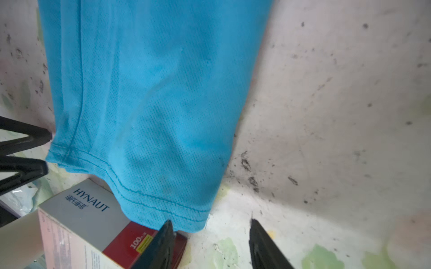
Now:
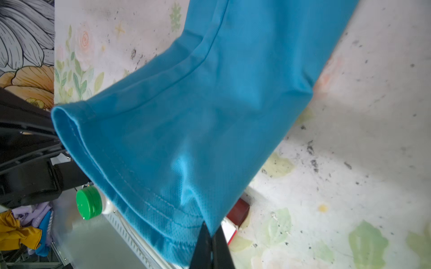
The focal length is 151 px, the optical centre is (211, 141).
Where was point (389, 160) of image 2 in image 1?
[340, 169]
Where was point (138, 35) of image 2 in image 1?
out of view
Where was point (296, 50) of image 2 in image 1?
[199, 12]
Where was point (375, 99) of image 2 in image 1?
[318, 85]
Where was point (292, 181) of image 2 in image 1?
[231, 206]
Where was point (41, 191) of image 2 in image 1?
moved
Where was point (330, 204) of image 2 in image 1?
[278, 229]
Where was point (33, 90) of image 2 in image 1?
out of view
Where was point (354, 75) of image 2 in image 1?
[288, 49]
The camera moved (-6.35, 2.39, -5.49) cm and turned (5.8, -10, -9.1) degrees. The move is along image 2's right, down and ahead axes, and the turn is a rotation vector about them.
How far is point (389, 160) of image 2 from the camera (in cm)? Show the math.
In image 1: (340, 169)
Lens distortion: small
Without the rotation = (340, 169) rotated by (-5.8, 10, 9.1) degrees = (391, 220)
Shift in y = 220 − 160 = 60 px
Pixels from centre = 220 − 141 = 79 px
Depth = (focal length × move down − pixels from centre × move ahead) / shift = (151 × 2.39 − 79 × (-5.49)) / 60 = (360.89 − (-433.71)) / 60 = 794.6 / 60 = 13.2 cm
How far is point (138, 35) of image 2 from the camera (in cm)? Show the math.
In image 1: out of view, so can't triangulate
Depth by eye ≈ 26.3 cm
